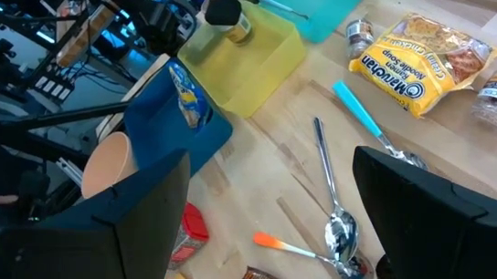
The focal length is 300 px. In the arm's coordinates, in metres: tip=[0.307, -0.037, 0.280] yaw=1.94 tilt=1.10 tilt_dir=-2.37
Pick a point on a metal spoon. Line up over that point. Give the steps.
Metal spoon: at (343, 92)
Spot straight below the gripper: (434, 260)
Gap right in the picture ≈ -0.047 m
Gap up in the picture ≈ 0.226 m
Picture right, in the arm's axes = (cos(yaw), sin(yaw)) = (cos(1.94), sin(1.94)) = (-0.361, 0.933)
Picture up, in the arm's axes = (-sin(yaw), cos(yaw)) = (-0.933, -0.361)
Move = gap right · picture right + gap up · picture up = -0.047 · (-0.361, 0.933) + 0.226 · (-0.933, -0.361) = (-0.194, -0.125) m
Target = tip + move = (0.307, -0.037) + (-0.194, -0.125) = (0.113, -0.162) m
Distance to move = √((-0.194)² + (-0.125)²) = 0.231 m
Lined up to begin with (within 0.02 m)? 0.231 ≥ 0.02, so no
